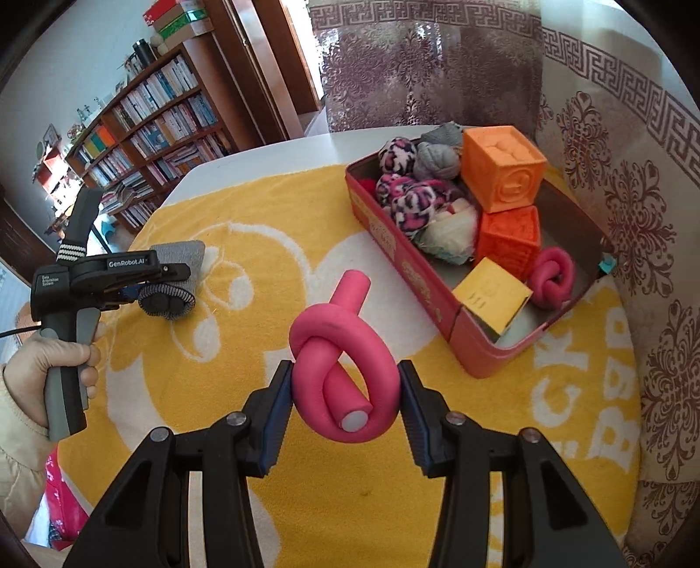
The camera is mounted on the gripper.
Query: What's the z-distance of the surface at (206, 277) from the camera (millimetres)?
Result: 307
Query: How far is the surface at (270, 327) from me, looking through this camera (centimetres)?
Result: 24.7
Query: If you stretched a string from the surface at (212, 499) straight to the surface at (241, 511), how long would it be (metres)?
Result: 0.008
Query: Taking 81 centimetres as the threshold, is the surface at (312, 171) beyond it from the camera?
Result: no
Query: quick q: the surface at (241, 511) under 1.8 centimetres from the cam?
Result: no
